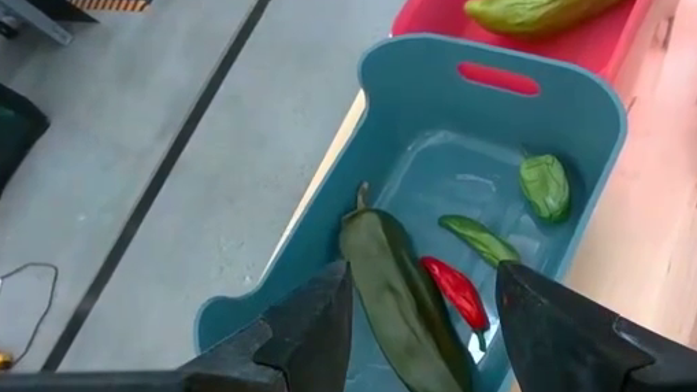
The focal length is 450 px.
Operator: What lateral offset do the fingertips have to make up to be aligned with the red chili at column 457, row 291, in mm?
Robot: I need to move sideways to line up with the red chili at column 457, row 291, and the move is 31 mm right.
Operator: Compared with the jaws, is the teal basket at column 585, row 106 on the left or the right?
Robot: To bring the tool in line with the teal basket at column 585, row 106, nudge it right.
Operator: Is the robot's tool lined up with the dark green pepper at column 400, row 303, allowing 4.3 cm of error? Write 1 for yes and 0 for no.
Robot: 0
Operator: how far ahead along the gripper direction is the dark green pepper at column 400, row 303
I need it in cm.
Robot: Counting only the direction the gripper points, the dark green pepper at column 400, row 303 is ahead of the jaw tips by 10.4 cm.
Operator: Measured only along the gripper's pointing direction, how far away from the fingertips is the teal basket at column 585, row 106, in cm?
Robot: Ignoring sideways offset, the teal basket at column 585, row 106 is ahead of the fingertips along the approach axis by 11.4 cm.
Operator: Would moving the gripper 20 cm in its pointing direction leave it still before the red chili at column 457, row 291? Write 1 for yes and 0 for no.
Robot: 0
